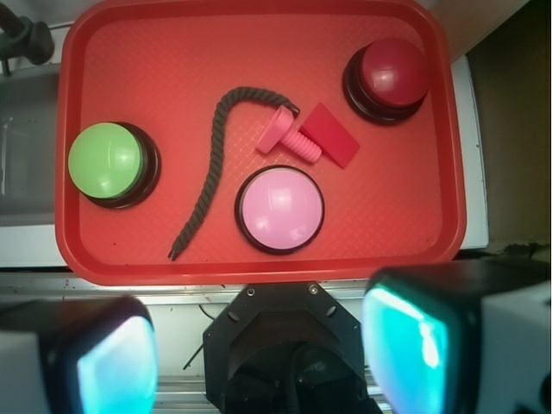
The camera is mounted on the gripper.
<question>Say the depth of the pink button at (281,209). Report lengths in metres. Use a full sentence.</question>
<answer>The pink button at (281,209) lies at roughly 0.252 m from the camera.</answer>
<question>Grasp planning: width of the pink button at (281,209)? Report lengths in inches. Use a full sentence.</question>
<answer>To fit around the pink button at (281,209), the fingers should spread 3.1 in.</answer>
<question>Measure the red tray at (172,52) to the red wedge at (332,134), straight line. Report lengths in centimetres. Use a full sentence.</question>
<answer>From the red tray at (172,52) to the red wedge at (332,134) it is 19.1 cm.</answer>
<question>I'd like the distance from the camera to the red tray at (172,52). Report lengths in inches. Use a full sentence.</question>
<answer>From the viewpoint of this photo, the red tray at (172,52) is 11.6 in away.</answer>
